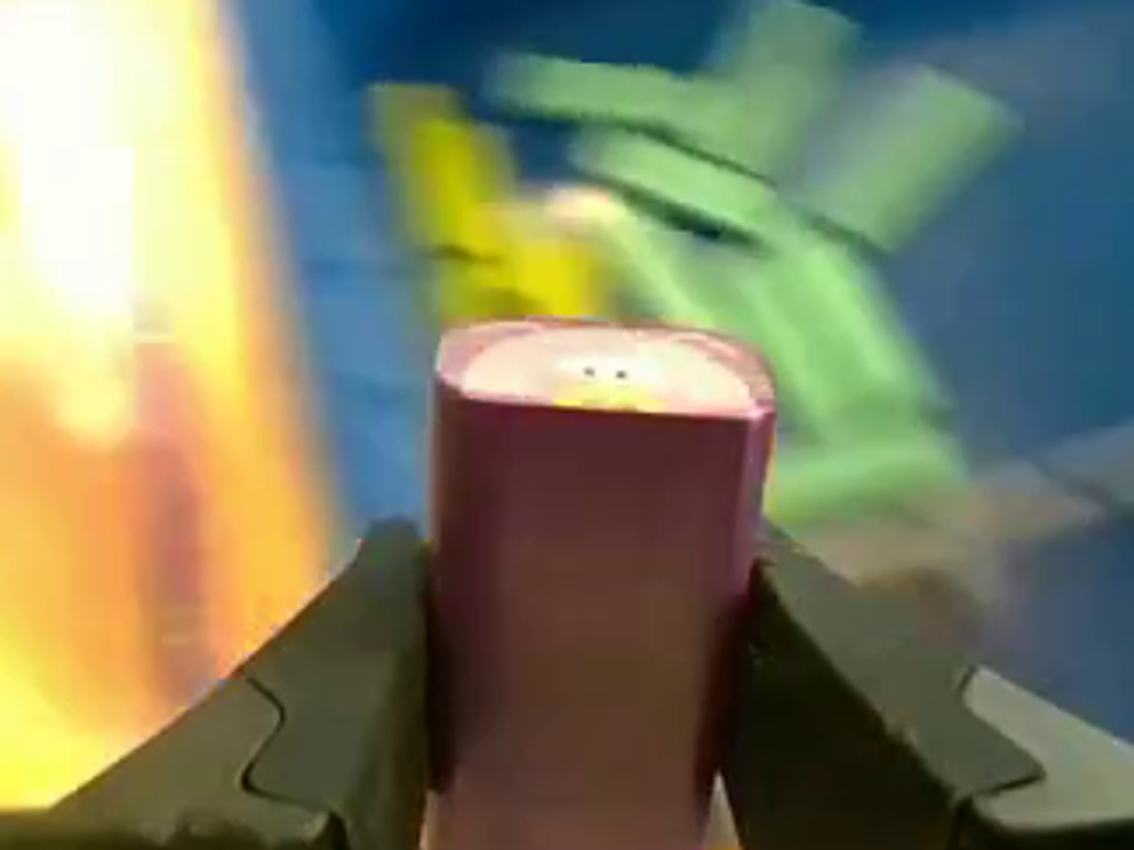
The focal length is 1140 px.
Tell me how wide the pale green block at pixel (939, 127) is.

It measures about 1.8 inches.

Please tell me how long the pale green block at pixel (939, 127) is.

It comes to about 3.0 inches.

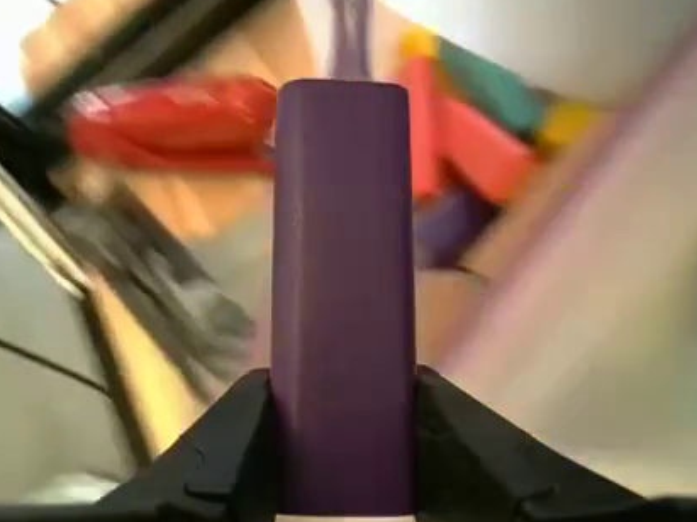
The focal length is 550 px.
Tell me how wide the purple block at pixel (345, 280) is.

It measures about 0.9 inches.

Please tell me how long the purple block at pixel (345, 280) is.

It comes to about 3.0 inches.

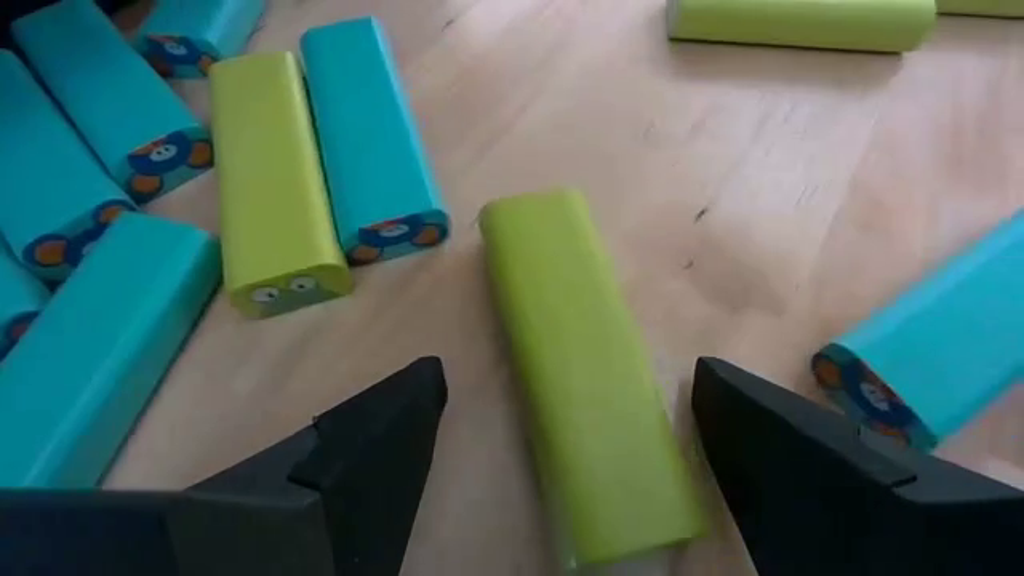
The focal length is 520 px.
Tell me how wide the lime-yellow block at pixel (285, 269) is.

It measures about 0.9 inches.

